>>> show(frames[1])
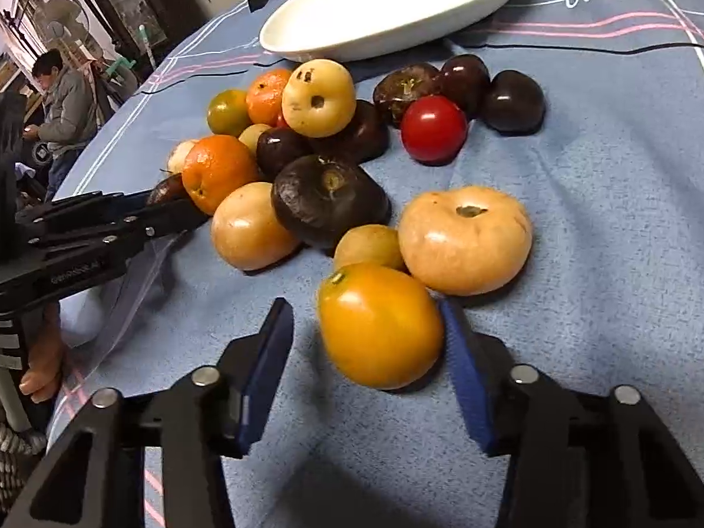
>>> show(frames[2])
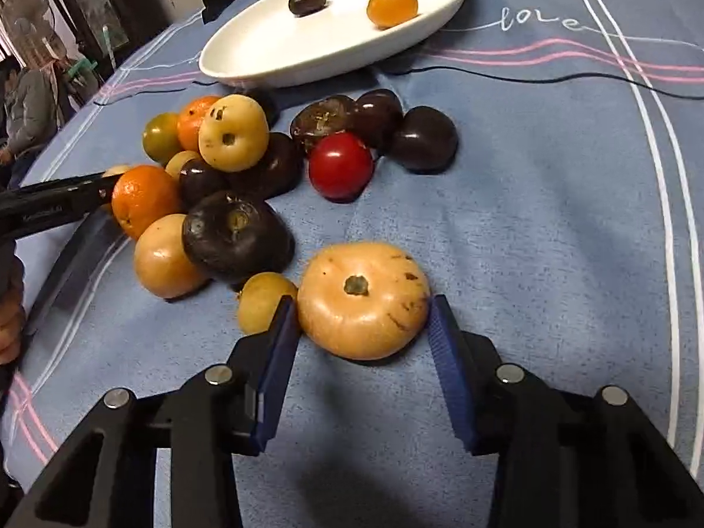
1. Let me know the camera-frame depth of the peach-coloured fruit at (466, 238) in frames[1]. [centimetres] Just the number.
10.3
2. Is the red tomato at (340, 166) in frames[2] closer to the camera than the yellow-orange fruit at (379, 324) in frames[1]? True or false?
False
